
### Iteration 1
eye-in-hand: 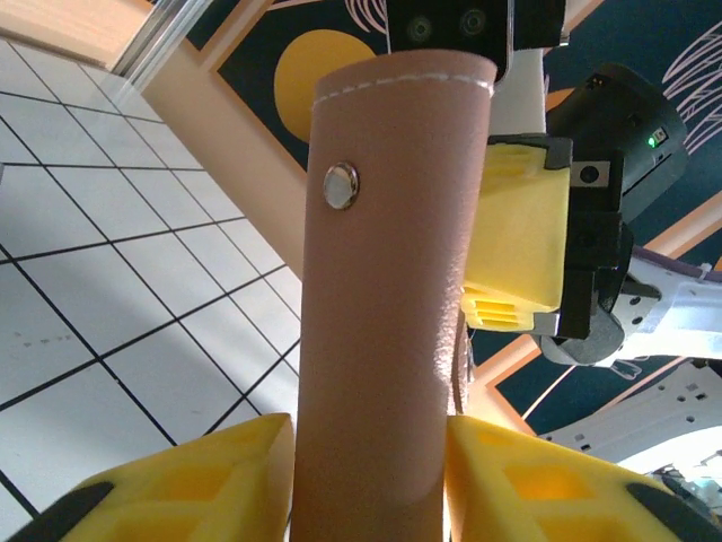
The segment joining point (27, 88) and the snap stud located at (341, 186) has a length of 59.1 centimeters.
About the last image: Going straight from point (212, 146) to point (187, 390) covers 50.0 centimeters.
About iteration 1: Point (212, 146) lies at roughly 75.9 centimeters from the camera.

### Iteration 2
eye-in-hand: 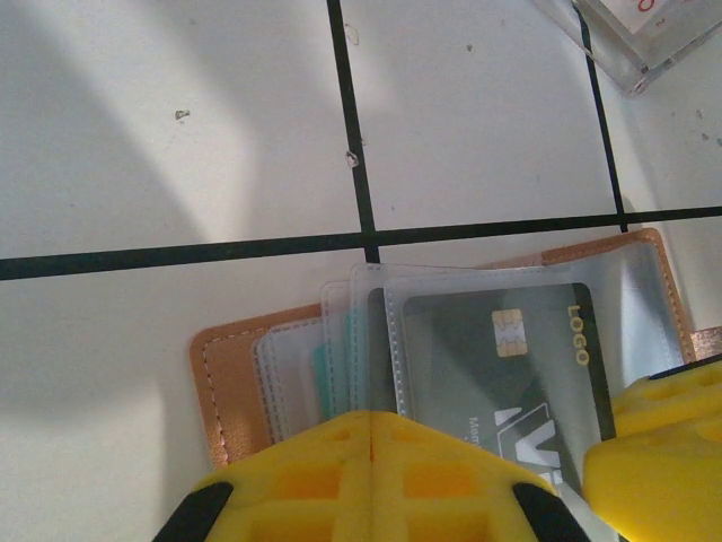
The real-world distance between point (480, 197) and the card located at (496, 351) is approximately 4.7 centimeters.
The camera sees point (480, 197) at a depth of 13.0 centimeters.
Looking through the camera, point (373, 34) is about 12.2 centimeters away.
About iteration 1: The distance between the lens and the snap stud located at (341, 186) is 7.5 centimeters.
